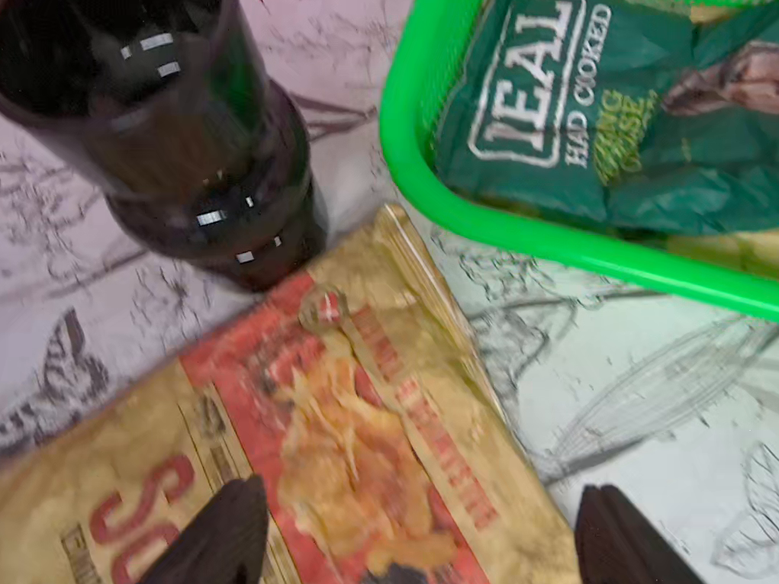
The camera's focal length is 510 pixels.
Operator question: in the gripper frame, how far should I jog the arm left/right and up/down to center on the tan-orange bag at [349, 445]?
4.1 centimetres left; 13.8 centimetres down
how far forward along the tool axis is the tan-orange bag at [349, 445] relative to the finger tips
13.3 centimetres
